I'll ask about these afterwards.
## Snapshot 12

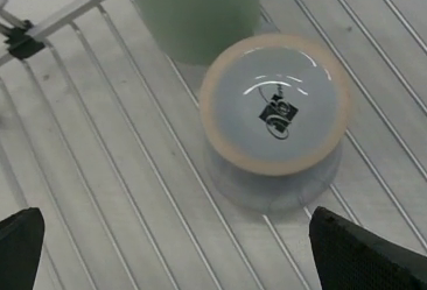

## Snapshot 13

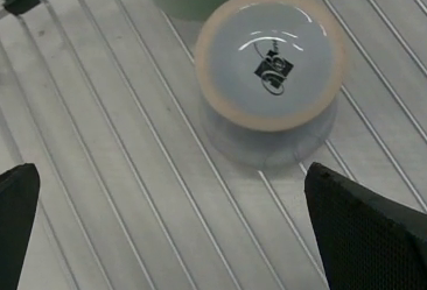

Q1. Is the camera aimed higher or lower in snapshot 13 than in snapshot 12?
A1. Lower

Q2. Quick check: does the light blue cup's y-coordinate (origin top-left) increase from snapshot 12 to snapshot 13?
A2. No

